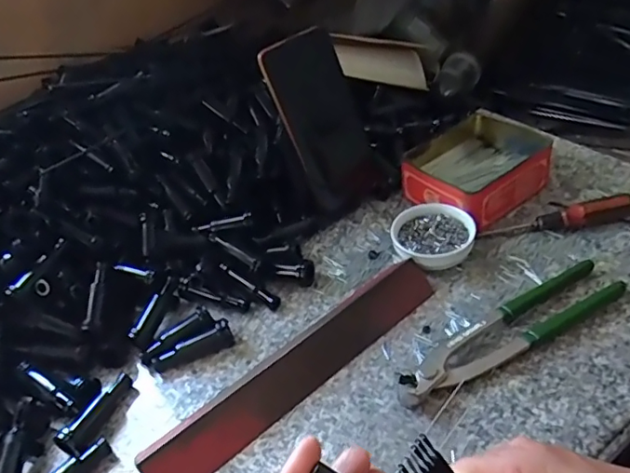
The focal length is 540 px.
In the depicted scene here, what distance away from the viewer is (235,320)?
47.0cm

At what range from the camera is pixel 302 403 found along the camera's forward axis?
0.395 metres

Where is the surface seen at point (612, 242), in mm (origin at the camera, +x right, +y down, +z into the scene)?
(263, 5, 472)

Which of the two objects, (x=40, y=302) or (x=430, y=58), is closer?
(x=40, y=302)

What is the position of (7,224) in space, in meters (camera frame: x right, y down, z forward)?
(-0.263, -0.010, 0.459)

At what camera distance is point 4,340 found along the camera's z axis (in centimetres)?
44.3

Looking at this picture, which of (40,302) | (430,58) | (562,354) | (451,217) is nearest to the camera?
(562,354)

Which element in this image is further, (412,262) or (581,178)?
(581,178)

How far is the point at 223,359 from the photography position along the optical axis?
439 mm

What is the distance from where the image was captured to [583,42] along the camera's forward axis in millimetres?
677

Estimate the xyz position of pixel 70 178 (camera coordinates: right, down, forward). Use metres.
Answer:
(-0.251, -0.060, 0.550)

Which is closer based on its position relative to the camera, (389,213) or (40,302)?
(40,302)

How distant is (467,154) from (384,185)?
107 millimetres

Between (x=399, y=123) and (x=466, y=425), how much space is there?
34.8 cm

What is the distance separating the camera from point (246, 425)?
382mm

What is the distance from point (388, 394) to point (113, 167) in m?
0.361

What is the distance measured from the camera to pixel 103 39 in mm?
648

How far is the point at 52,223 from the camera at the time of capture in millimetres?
486

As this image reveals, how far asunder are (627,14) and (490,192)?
364 mm

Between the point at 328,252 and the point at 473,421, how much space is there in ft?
0.703

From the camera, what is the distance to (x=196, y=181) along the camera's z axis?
550 millimetres

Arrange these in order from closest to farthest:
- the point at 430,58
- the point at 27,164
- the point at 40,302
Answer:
1. the point at 40,302
2. the point at 27,164
3. the point at 430,58

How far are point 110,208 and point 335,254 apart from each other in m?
0.231
